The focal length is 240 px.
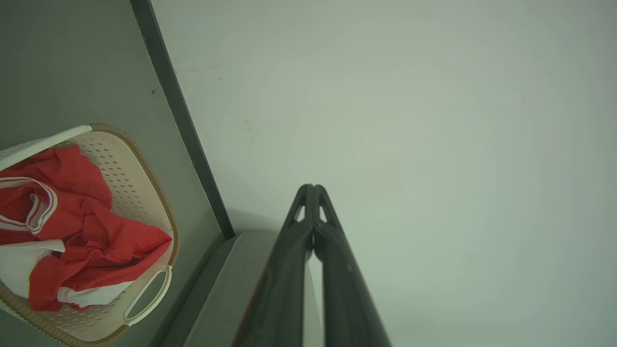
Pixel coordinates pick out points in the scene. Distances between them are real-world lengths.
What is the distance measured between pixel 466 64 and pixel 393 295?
83.9cm

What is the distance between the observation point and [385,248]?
82.1 centimetres

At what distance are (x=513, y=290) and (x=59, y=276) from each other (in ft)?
4.095

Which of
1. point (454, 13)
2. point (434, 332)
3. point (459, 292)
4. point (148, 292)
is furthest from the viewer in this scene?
point (434, 332)

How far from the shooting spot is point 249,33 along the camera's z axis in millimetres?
529

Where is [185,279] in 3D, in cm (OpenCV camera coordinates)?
(-38.7, 28.5, 70.5)

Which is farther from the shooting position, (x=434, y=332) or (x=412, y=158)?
(x=434, y=332)

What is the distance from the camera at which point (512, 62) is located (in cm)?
47.9

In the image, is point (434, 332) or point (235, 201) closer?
point (235, 201)

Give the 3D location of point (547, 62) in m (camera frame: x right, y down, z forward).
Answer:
(0.500, -0.265, 0.465)

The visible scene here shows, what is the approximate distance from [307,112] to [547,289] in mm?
1048

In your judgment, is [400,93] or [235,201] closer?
[400,93]

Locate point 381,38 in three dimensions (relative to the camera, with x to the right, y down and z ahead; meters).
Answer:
(0.151, -0.325, 0.501)

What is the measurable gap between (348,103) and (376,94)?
0.070 meters

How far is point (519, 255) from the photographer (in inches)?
29.22

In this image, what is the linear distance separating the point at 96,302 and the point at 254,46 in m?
0.590

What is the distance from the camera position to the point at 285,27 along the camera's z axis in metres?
0.515

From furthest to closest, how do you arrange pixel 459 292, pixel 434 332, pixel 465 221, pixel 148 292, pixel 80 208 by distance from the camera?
pixel 434 332 → pixel 459 292 → pixel 465 221 → pixel 148 292 → pixel 80 208

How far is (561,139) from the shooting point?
0.541m

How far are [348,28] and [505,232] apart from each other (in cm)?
74.0

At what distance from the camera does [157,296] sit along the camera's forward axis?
0.395 m

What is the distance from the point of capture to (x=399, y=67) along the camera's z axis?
524 mm

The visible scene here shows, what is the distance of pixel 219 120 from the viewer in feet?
2.145
